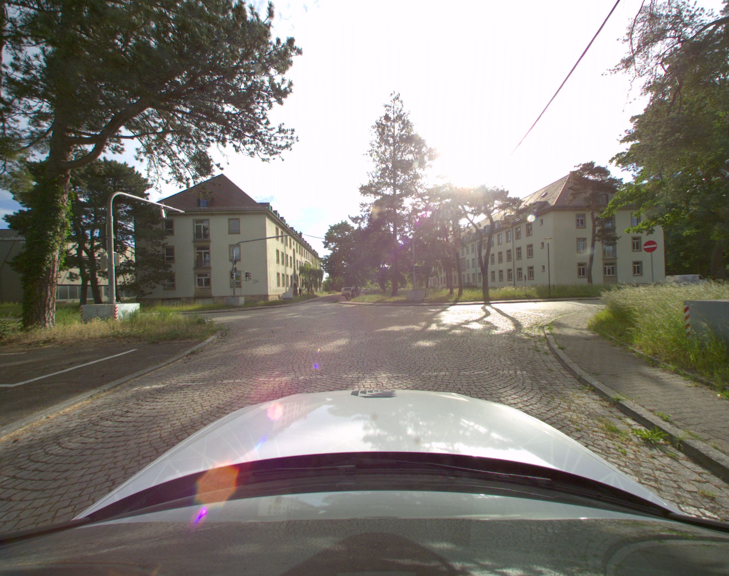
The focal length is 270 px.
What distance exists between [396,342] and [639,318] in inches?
200

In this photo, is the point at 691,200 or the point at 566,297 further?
the point at 566,297

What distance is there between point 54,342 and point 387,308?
15.9 meters

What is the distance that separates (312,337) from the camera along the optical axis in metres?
8.55

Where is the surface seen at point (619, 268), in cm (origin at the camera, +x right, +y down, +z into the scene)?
(3582, -259, 3913)

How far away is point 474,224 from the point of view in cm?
2323

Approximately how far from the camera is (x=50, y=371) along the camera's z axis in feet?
18.0

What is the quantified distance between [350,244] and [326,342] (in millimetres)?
42370

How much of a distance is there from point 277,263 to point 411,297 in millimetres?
23682

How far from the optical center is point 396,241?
3324 centimetres

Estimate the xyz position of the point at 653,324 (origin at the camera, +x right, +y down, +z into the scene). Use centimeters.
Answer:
(532, 70, 511)

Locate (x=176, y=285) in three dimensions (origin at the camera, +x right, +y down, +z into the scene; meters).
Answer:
(-24.98, -0.16, 35.34)

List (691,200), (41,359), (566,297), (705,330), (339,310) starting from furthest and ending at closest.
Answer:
(566,297), (339,310), (691,200), (41,359), (705,330)

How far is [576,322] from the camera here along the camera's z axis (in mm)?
10153

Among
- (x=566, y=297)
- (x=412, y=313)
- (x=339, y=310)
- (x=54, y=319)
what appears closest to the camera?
(x=54, y=319)

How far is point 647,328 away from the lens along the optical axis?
16.9 ft

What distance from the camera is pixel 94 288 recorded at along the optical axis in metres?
31.9

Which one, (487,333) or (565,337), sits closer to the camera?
(565,337)

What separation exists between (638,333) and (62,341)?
14922mm

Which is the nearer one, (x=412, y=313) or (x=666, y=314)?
(x=666, y=314)

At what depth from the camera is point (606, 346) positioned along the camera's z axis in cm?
619

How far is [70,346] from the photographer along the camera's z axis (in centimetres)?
762

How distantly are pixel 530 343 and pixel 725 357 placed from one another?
3457 millimetres
